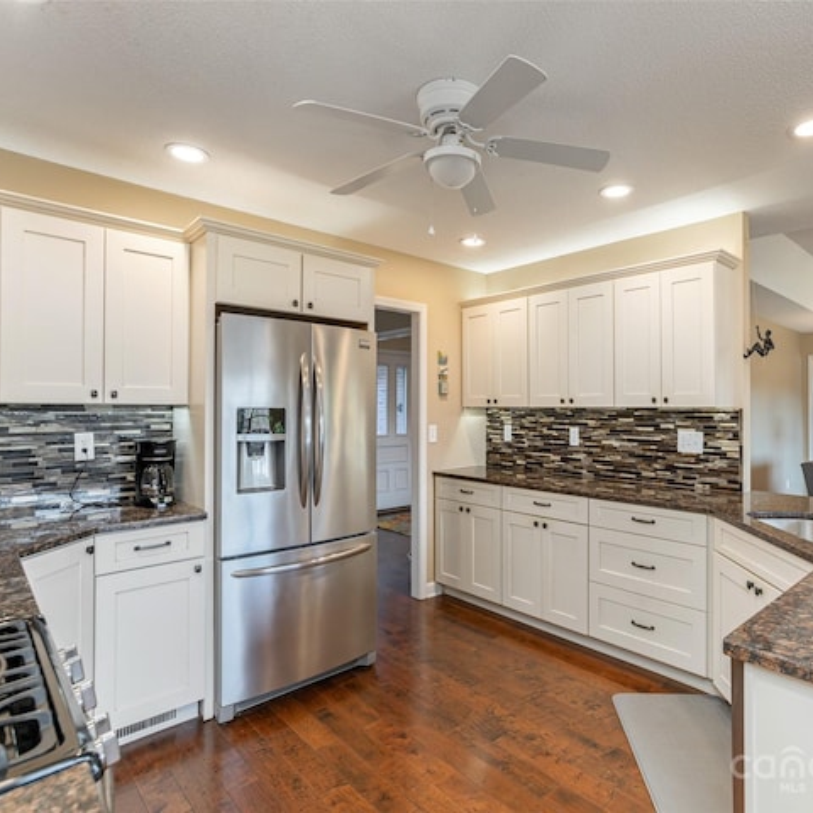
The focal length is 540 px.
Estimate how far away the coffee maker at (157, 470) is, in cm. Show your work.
Edges: (155, 440), (154, 508)
Actual size ~ 33.4 cm
Size in pixels = sqrt((155 - 154)**2 + (508 - 440)**2) = 68 px
Depth = focal length * actual size / size in pixels = 540 * 33.4 / 68 = 265.2 cm
